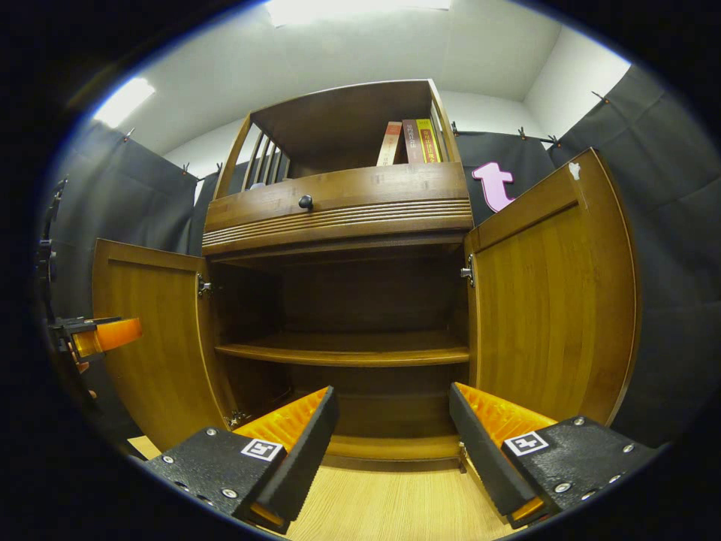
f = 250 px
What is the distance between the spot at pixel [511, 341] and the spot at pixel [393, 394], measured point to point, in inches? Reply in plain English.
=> Straight-line distance, the spot at pixel [511, 341] to the spot at pixel [393, 394]: 24 inches.
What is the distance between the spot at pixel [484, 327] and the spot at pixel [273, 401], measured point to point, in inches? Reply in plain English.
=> Straight-line distance, the spot at pixel [484, 327] to the spot at pixel [273, 401]: 26 inches.
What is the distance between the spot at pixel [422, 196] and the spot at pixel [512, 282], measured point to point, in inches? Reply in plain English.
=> Straight-line distance, the spot at pixel [422, 196] to the spot at pixel [512, 282]: 9 inches.
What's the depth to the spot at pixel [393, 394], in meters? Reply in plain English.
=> In camera coordinates, the spot at pixel [393, 394] has a depth of 0.70 meters.
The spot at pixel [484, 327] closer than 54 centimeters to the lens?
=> Yes.
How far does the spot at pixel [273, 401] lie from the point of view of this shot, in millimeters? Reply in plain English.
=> The spot at pixel [273, 401] appears at a camera distance of 617 millimeters.
